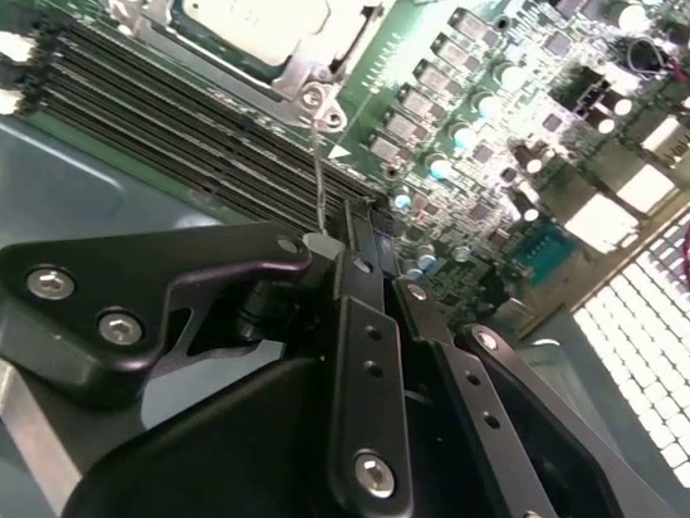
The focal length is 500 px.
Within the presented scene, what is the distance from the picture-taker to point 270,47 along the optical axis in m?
0.169

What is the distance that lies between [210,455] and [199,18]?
0.484 feet

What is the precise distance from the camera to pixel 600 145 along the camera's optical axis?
0.202 meters

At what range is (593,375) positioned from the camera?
0.596 feet

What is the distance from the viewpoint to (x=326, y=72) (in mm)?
179

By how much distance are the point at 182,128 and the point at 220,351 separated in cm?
11.5

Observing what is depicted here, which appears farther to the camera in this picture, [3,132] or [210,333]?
[3,132]

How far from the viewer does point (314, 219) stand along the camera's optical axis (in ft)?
0.705

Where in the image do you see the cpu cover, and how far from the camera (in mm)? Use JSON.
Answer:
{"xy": [301, 74], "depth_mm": 176}

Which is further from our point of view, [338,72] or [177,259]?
[338,72]

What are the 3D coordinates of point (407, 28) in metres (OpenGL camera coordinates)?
(0.022, 0.081, -0.175)

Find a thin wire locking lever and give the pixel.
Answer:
(319, 172)

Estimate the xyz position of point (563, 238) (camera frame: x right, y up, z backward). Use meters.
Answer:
(0.094, 0.009, -0.218)

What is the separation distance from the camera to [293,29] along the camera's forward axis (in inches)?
6.56

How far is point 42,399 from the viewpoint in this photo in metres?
0.066

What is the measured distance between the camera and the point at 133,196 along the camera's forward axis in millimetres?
196

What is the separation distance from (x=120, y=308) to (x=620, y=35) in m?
0.191

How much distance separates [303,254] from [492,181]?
123 millimetres

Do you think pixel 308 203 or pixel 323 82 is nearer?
pixel 323 82
